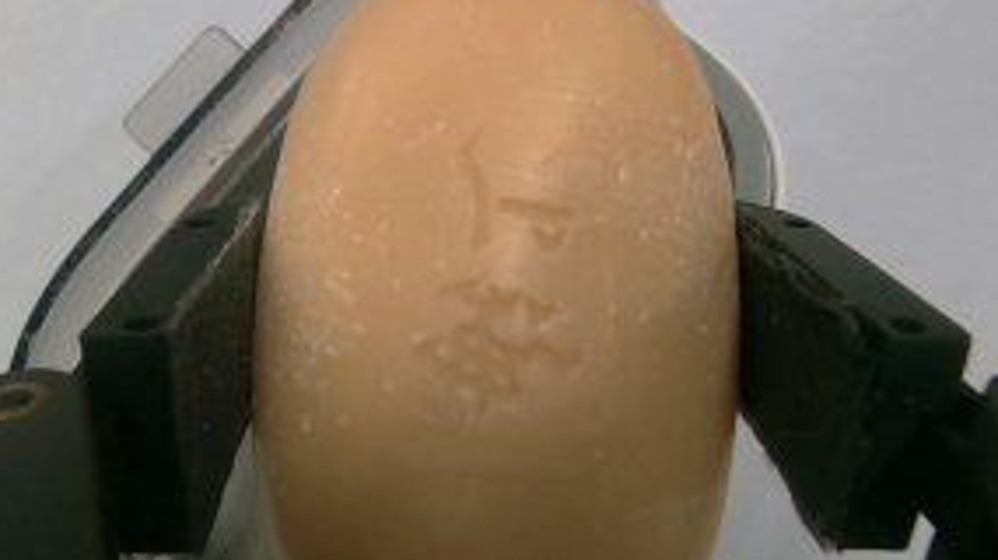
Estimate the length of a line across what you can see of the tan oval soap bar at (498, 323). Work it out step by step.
Physical size ≈ 5.5 cm
Endpoints: (257, 323), (737, 323)
Size in the image = 737 - 257 = 480 px
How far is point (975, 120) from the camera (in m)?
0.178
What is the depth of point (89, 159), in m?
0.172
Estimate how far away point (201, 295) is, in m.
0.077
